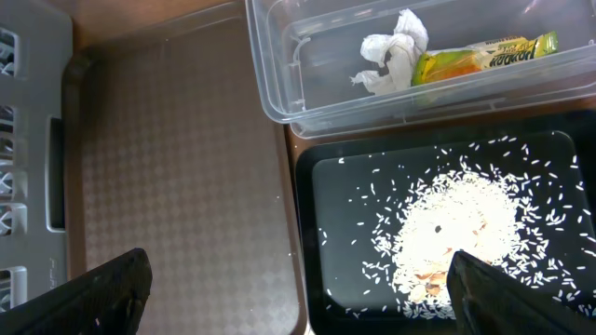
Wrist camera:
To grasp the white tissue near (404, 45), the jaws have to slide right.
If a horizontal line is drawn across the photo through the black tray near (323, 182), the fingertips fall below it.
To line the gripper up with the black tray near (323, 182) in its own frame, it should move 29 mm to the right and 80 mm down.
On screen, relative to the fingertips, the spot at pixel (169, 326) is lower.
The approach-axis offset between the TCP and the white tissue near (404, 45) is 234 mm.
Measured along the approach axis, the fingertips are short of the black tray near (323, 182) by 216 mm.
